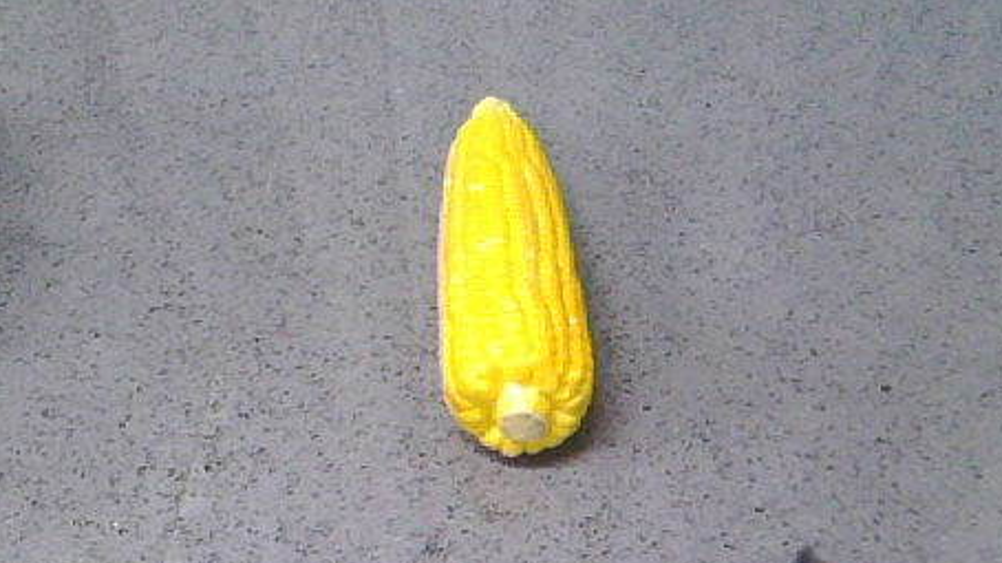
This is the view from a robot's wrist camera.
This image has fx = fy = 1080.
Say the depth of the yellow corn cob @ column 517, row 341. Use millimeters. 338
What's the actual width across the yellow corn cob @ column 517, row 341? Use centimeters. 4.7
